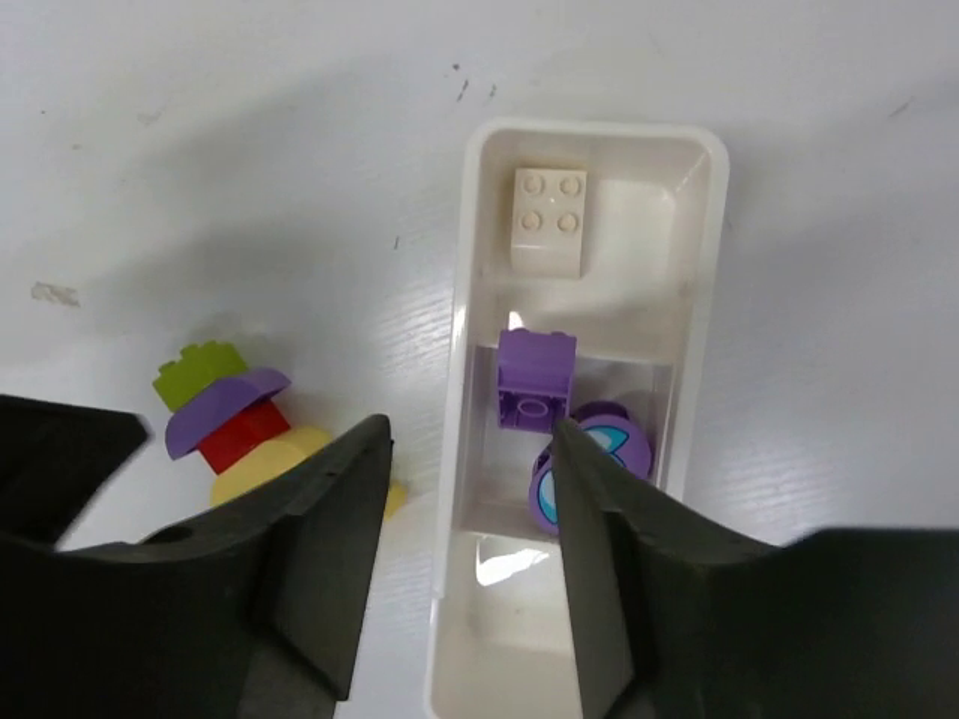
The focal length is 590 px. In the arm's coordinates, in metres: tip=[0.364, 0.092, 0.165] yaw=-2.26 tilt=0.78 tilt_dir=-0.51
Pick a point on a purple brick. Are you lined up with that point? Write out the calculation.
Purple brick: at (534, 363)
Where the gripper would land if lowered straight down: (521, 378)
Error right in the image ≈ 0.005 m
Error up in the image ≈ 0.007 m
Image right, in the arm's axes = (cos(yaw), sin(yaw)) = (cos(-2.26), sin(-2.26)) = (-0.636, -0.772)
Image up, in the arm's axes = (-sin(yaw), cos(yaw)) = (0.772, -0.636)
Move = error right × image right + error up × image up = 0.005 × (-0.636, -0.772) + 0.007 × (0.772, -0.636) = (0.002, -0.008) m
Target = tip + move = (0.364, 0.092) + (0.002, -0.008) = (0.366, 0.084) m
Distance to move = √(0.002² + (-0.008)²) = 0.008 m
Lined up (within 0.02 m)? 0.008 < 0.02, so yes
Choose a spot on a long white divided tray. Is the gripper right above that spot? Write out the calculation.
Long white divided tray: at (634, 310)
Where the gripper would land if lowered straight down: (521, 378)
Error right in the image ≈ 0.047 m
Error up in the image ≈ 0.027 m
Image right, in the arm's axes = (cos(yaw), sin(yaw)) = (cos(-2.26), sin(-2.26)) = (-0.636, -0.772)
Image up, in the arm's axes = (-sin(yaw), cos(yaw)) = (0.772, -0.636)
Move = error right × image right + error up × image up = 0.047 × (-0.636, -0.772) + 0.027 × (0.772, -0.636) = (-0.009, -0.053) m
Target = tip + move = (0.364, 0.092) + (-0.009, -0.053) = (0.355, 0.039) m
Distance to move = √((-0.009)² + (-0.053)²) = 0.054 m
Lined up (within 0.02 m)? 0.054 ≥ 0.02, so no
